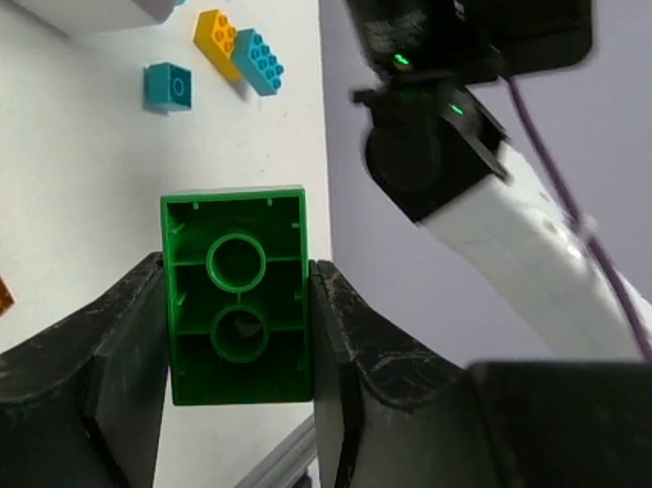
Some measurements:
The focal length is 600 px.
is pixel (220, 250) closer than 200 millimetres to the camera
Yes
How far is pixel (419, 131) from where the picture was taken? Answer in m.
0.316 metres
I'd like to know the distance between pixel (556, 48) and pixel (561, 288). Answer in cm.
13.6 centimetres
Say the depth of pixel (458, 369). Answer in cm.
8.2 centimetres
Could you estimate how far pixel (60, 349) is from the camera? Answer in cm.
8.4 centimetres
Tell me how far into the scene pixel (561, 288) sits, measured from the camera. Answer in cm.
35.8 centimetres
